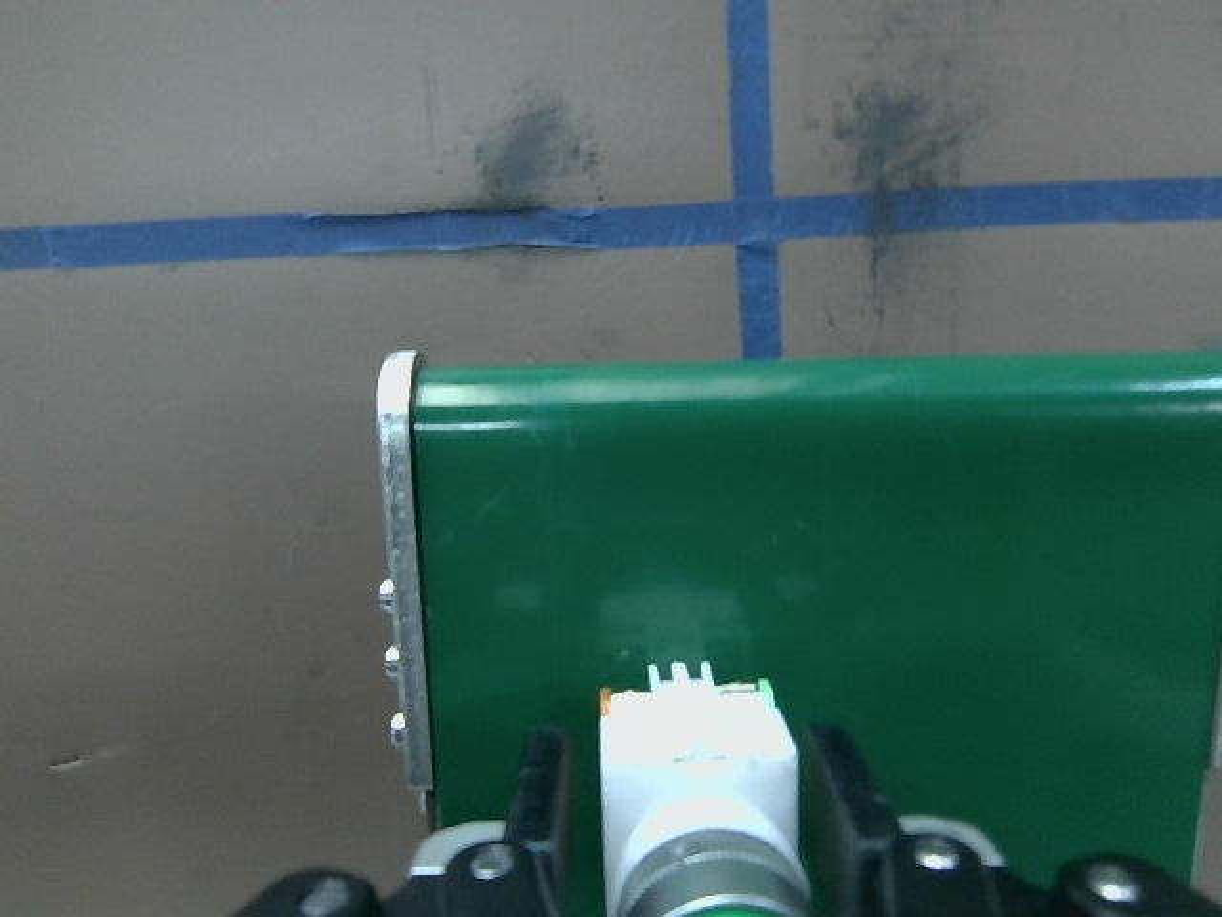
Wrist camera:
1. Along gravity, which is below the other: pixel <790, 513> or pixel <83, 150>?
Pixel <83, 150> is lower.
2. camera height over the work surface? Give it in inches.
It's 8.9 in up.
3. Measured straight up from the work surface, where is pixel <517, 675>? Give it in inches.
It's 2.7 in up.
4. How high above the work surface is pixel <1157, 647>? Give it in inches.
It's 2.8 in up.
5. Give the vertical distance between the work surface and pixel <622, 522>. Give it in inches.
Its height is 2.7 in.
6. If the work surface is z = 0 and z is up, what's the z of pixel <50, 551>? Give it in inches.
Its height is 0.0 in.
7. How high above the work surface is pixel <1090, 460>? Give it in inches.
It's 2.8 in up.
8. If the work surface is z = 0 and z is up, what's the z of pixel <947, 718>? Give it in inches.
It's 2.8 in up.
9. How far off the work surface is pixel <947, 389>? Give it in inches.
Its height is 2.7 in.
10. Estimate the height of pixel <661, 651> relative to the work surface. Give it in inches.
It's 2.7 in up.
